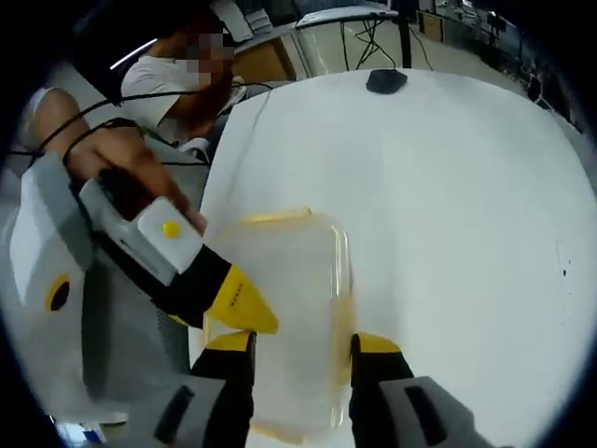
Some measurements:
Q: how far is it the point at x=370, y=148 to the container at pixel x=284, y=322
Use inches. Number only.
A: 9.4
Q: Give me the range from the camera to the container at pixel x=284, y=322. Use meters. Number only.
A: 0.192
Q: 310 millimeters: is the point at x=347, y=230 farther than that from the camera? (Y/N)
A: N
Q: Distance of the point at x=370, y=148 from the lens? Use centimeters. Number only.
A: 23.2
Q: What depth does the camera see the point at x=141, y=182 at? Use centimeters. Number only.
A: 7.3
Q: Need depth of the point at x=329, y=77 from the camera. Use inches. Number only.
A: 13.0
